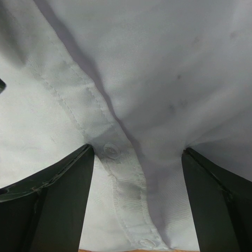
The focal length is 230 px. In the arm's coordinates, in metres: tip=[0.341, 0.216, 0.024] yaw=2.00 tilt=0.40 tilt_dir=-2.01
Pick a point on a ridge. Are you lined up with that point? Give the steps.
Ridge: pixel (137, 149)
Spot straight below the gripper: (139, 151)
Gap right in the image ~ 0.000 m
Gap up in the image ~ 0.008 m
Image right, in the arm's axes = (cos(yaw), sin(yaw)) = (cos(2.00), sin(2.00)) = (-0.416, 0.909)
Image up, in the arm's axes = (-sin(yaw), cos(yaw)) = (-0.909, -0.416)
Move = gap right * image right + gap up * image up = 0.000 * (-0.416, 0.909) + 0.008 * (-0.909, -0.416) = (-0.007, -0.003) m
New position = tip + move = (0.341, 0.216) + (-0.007, -0.003) = (0.334, 0.213) m
Distance to move = sqrt((-0.007)**2 + (-0.003)**2) = 0.008 m
Lined up (within 0.02 m)? 0.008 < 0.02, so yes
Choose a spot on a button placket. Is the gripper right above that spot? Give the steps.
Button placket: pixel (121, 173)
Spot straight below the gripper: (139, 151)
Gap right in the image ~ -0.010 m
Gap up in the image ~ -0.014 m
Image right, in the arm's axes = (cos(yaw), sin(yaw)) = (cos(2.00), sin(2.00)) = (-0.416, 0.909)
Image up, in the arm's axes = (-sin(yaw), cos(yaw)) = (-0.909, -0.416)
Move = gap right * image right + gap up * image up = -0.010 * (-0.416, 0.909) + (-0.014) * (-0.909, -0.416) = (0.017, -0.003) m
New position = tip + move = (0.341, 0.216) + (0.017, -0.003) = (0.358, 0.213) m
Distance to move = sqrt(0.017**2 + (-0.003)**2) = 0.017 m
Lined up (within 0.02 m)? 0.017 < 0.02, so yes
